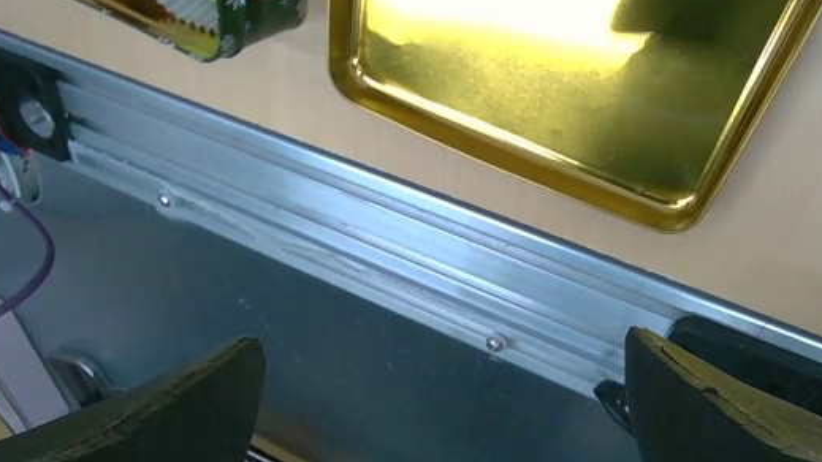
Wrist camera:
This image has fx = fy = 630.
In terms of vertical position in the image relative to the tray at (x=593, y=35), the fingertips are further down.
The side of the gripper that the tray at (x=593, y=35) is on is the right.
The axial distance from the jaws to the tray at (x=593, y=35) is 0.138 metres.
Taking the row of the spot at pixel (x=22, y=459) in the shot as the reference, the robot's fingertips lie above it.
